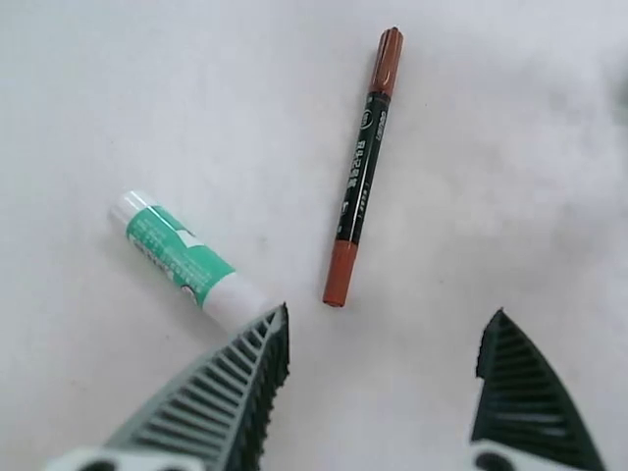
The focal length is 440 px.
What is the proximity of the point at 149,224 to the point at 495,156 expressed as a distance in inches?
5.74

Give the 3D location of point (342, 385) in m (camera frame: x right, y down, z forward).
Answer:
(0.010, 0.053, 0.158)

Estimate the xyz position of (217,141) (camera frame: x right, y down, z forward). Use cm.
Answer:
(-4.5, -4.5, 20.9)

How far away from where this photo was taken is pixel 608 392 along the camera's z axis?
14.8 centimetres

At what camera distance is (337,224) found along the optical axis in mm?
185

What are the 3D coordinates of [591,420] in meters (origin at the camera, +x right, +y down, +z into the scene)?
(0.091, 0.060, 0.145)

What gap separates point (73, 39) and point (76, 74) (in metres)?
0.028

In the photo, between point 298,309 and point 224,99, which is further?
point 224,99

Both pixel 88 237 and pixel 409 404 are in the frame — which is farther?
pixel 88 237

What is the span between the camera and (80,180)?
0.209 metres

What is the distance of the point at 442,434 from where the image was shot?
0.486 feet

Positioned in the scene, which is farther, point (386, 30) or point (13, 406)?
point (386, 30)

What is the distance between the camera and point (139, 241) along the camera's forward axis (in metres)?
0.175

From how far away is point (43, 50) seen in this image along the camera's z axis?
25.2 centimetres

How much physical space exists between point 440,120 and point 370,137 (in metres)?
0.036

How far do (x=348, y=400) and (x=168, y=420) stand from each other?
86 mm

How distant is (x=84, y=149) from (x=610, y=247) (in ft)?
0.766

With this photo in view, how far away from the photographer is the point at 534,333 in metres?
0.159

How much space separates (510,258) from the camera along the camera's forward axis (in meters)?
0.171

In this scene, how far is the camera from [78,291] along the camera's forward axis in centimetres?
18.5

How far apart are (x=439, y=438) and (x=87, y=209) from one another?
173mm
